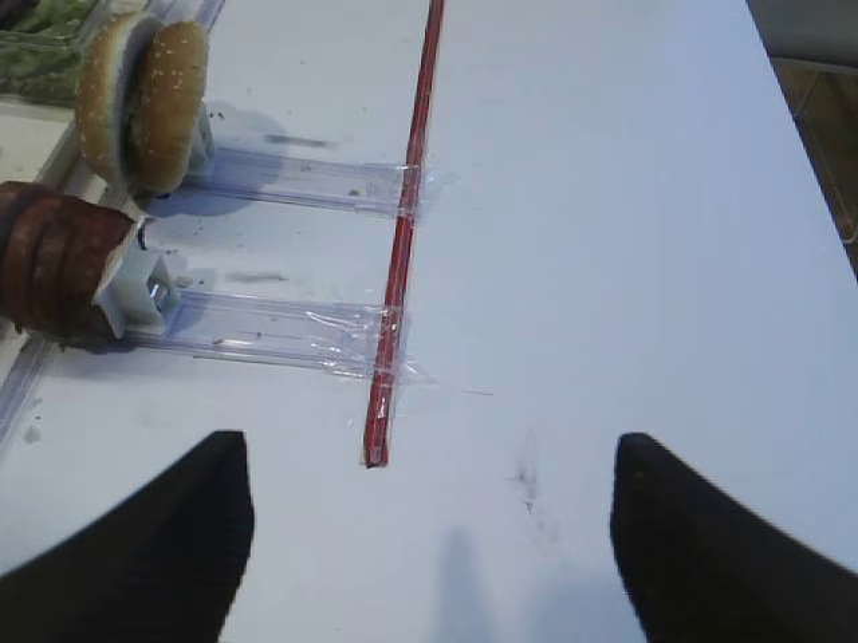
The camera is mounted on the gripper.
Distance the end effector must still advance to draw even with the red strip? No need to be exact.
About 17 cm.
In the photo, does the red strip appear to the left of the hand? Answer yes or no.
Yes.
